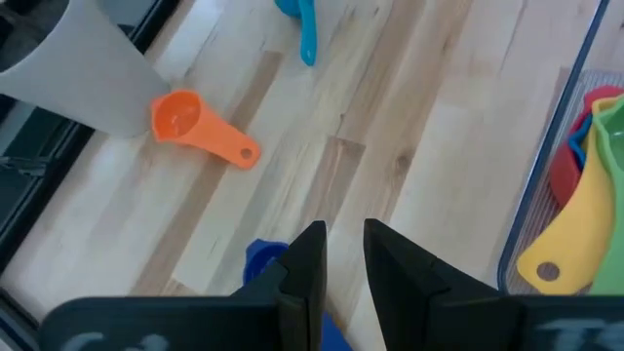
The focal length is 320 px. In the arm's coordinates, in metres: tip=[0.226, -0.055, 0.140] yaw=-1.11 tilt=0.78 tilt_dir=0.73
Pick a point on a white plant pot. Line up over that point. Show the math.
White plant pot: pixel (85, 76)
Where the gripper would land: (380, 277)
Error right in the picture ≈ -0.260 m
Error up in the picture ≈ 0.185 m
Picture right, in the arm's axes = (cos(yaw), sin(yaw)) = (cos(-1.11), sin(-1.11)) = (0.445, -0.896)
Picture up, in the arm's axes = (-sin(yaw), cos(yaw)) = (0.896, 0.445)
Move = error right × picture right + error up × picture up = -0.260 × (0.445, -0.896) + 0.185 × (0.896, 0.445) = (0.050, 0.315) m
New position = tip + move = (0.226, -0.055) + (0.050, 0.315) = (0.276, 0.260) m
Length of the move = √(0.050² + 0.315²) = 0.319 m
Already lined up (within 0.02 m)? 0.319 ≥ 0.02, so no
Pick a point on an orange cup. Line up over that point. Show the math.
Orange cup: pixel (187, 125)
Where the gripper would land: (380, 277)
Error right in the picture ≈ -0.204 m
Error up in the picture ≈ 0.173 m
Picture right, in the arm's axes = (cos(yaw), sin(yaw)) = (cos(-1.11), sin(-1.11)) = (0.445, -0.896)
Picture up, in the arm's axes = (-sin(yaw), cos(yaw)) = (0.896, 0.445)
Move = error right × picture right + error up × picture up = -0.204 × (0.445, -0.896) + 0.173 × (0.896, 0.445) = (0.064, 0.260) m
New position = tip + move = (0.226, -0.055) + (0.064, 0.260) = (0.290, 0.205) m
Length of the move = √(0.064² + 0.260²) = 0.268 m
Already lined up (within 0.02 m)? 0.268 ≥ 0.02, so no
